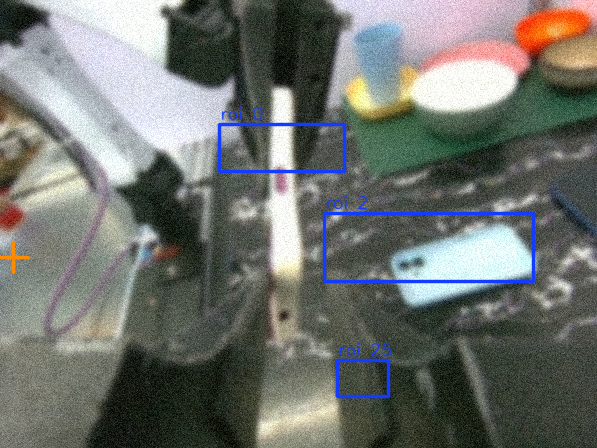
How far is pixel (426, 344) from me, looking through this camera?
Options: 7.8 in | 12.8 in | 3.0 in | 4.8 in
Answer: 3.0 in
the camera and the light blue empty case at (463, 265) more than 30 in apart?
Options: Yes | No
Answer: No
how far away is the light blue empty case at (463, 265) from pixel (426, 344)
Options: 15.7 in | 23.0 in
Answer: 15.7 in
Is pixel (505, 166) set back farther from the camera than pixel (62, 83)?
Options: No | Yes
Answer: Yes
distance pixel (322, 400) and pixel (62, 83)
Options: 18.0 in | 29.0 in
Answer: 18.0 in
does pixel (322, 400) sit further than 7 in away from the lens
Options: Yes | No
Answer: Yes
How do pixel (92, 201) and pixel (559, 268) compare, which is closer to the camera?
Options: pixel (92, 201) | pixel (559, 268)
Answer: pixel (559, 268)
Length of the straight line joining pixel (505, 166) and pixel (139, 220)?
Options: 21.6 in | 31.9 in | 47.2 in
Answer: 21.6 in
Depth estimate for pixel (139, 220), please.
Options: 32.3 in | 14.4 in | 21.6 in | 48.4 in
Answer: 21.6 in
